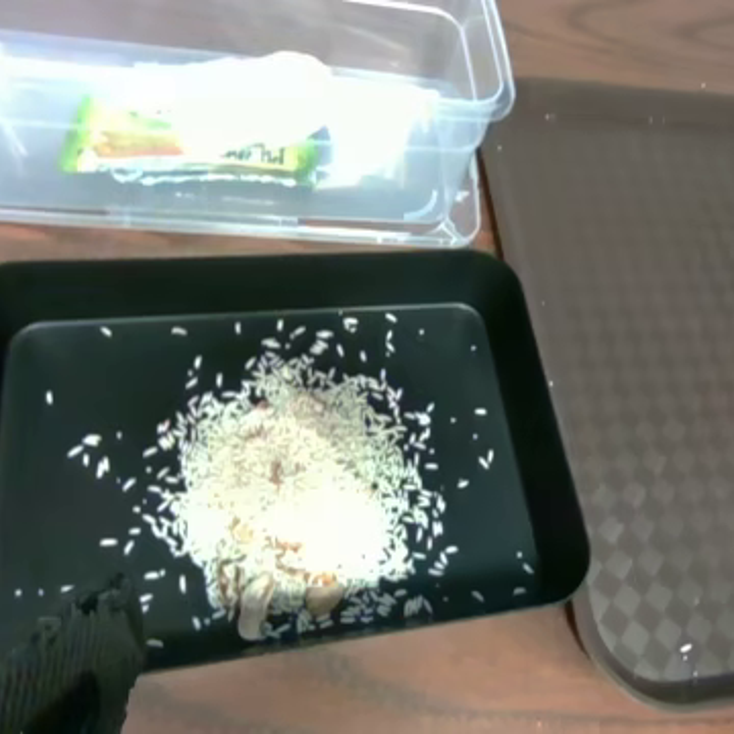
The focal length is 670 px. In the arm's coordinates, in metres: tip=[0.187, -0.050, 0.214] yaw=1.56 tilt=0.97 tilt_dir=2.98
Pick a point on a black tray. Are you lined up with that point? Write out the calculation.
Black tray: at (17, 508)
Spot straight below the gripper: (324, 681)
Error right in the picture ≈ -0.142 m
Error up in the picture ≈ 0.065 m
Picture right, in the arm's axes = (cos(yaw), sin(yaw)) = (cos(1.56), sin(1.56)) = (0.011, 1.000)
Picture up, in the arm's axes = (-sin(yaw), cos(yaw)) = (-1.000, 0.011)
Move = error right × picture right + error up × picture up = -0.142 × (0.011, 1.000) + 0.065 × (-1.000, 0.011) = (-0.067, -0.141) m
New position = tip + move = (0.187, -0.050) + (-0.067, -0.141) = (0.120, -0.191) m
Distance to move = √((-0.067)² + (-0.141)²) = 0.156 m
Lined up (within 0.02 m)? 0.156 ≥ 0.02, so no
